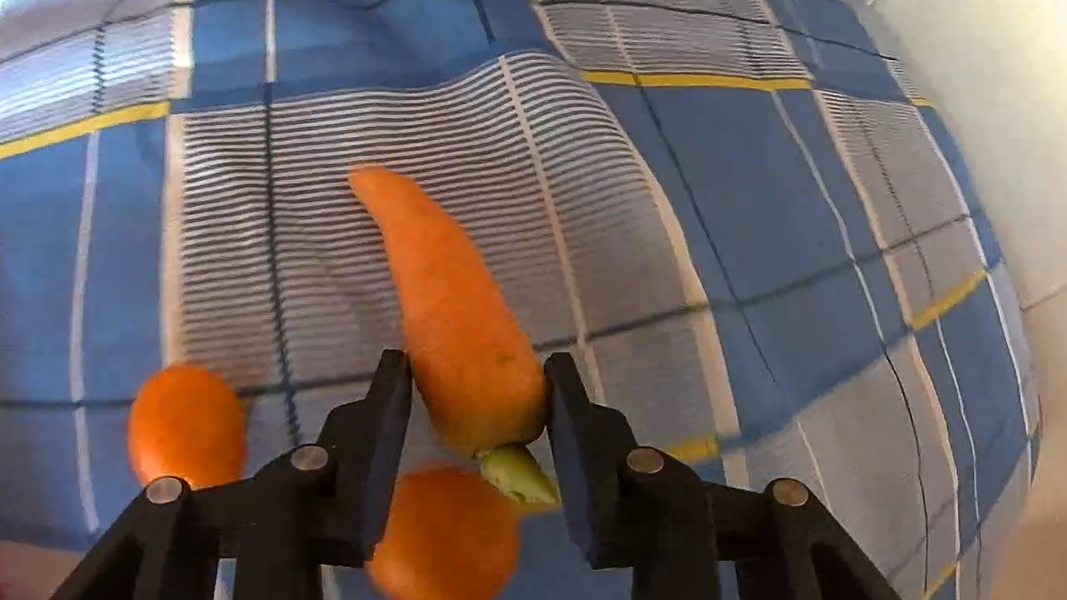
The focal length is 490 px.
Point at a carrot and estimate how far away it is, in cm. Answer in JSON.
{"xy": [476, 369], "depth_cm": 10.7}
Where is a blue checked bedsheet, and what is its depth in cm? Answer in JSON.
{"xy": [689, 167], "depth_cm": 19.4}
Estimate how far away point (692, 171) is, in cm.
19.3
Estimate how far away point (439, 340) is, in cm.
11.3
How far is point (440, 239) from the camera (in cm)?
13.6
